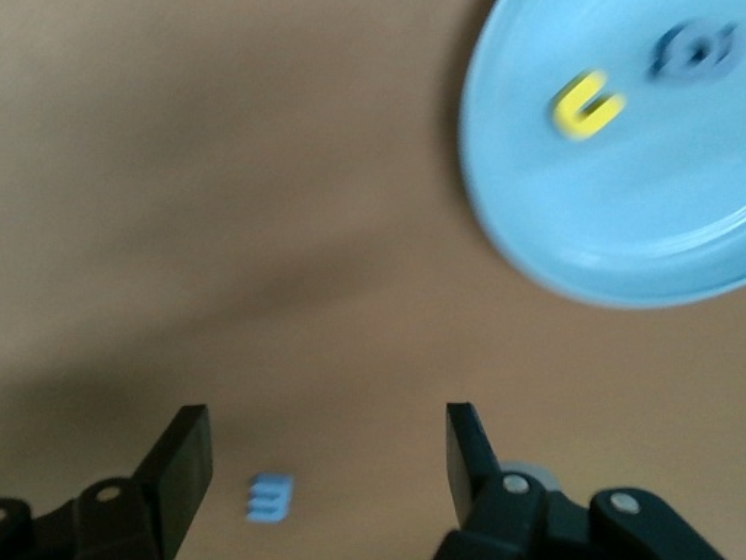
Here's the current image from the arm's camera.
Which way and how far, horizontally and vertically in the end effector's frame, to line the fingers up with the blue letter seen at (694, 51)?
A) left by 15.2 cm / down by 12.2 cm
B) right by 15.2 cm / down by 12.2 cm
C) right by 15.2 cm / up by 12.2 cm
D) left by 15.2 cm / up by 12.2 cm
C
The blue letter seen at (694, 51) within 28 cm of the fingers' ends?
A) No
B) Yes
B
